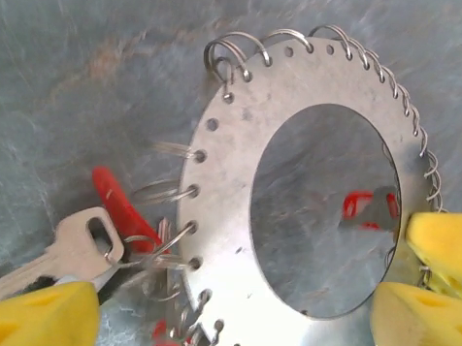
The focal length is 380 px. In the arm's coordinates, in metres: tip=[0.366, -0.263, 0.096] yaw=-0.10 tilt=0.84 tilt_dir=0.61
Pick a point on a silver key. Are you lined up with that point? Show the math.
Silver key: at (70, 260)
Spot straight below the gripper: (169, 276)
Error right in the picture ≈ -0.017 m
Error up in the picture ≈ 0.001 m
Picture right, in the arm's axes = (cos(yaw), sin(yaw)) = (cos(-0.10), sin(-0.10)) = (0.995, -0.100)
Picture up, in the arm's axes = (-sin(yaw), cos(yaw)) = (0.100, 0.995)
Move = error right · picture right + error up · picture up = -0.017 · (0.995, -0.100) + 0.001 · (0.100, 0.995) = (-0.017, 0.003) m
New position = tip + move = (0.366, -0.263) + (-0.017, 0.003) = (0.349, -0.260) m
Length of the move = √((-0.017)² + 0.003²) = 0.017 m
Lined up (within 0.02 m)? 0.017 < 0.02, so yes
